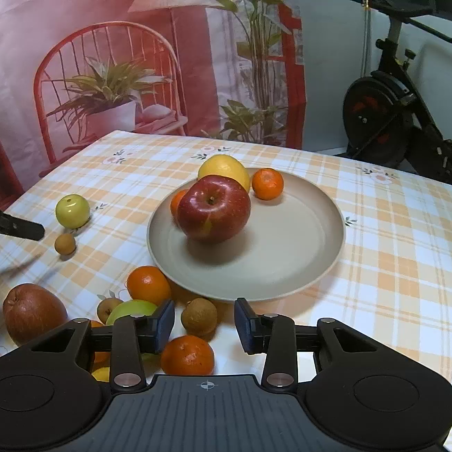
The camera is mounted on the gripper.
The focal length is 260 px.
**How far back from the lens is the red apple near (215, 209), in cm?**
approximately 21.8 cm

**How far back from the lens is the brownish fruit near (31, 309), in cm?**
approximately 16.9 cm

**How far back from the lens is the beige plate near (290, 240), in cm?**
approximately 25.0 cm

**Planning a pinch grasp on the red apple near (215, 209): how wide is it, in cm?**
approximately 6.7 cm

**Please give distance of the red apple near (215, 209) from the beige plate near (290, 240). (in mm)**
approximately 87 mm

